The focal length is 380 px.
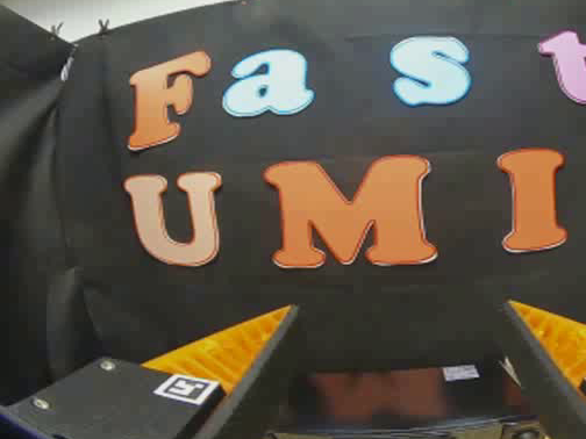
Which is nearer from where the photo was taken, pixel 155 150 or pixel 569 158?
pixel 569 158

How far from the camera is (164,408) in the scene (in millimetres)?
81

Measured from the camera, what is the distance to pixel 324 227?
93.7cm

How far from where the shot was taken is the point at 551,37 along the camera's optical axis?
2.473 feet

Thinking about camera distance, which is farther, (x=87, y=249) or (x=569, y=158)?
(x=87, y=249)

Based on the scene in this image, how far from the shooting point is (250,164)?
0.982 m

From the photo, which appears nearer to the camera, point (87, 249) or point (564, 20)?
point (564, 20)

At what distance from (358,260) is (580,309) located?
620 mm

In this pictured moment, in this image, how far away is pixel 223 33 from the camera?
1002mm

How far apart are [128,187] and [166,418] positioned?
44.62 inches

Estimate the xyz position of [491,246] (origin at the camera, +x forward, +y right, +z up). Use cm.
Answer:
(83.1, 47.3, -8.6)

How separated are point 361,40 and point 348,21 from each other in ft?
0.270

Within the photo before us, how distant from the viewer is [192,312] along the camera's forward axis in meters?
1.061

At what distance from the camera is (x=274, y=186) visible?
967mm

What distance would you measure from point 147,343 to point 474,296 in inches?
39.04

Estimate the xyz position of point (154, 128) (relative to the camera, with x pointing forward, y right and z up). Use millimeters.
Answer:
(1059, -429, 290)

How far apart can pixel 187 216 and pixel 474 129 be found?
806 millimetres

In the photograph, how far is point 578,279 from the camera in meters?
0.771

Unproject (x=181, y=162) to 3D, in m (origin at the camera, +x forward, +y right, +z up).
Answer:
(1.038, -0.321, 0.174)

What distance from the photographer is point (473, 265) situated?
84.5cm

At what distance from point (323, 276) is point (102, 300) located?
0.763 metres
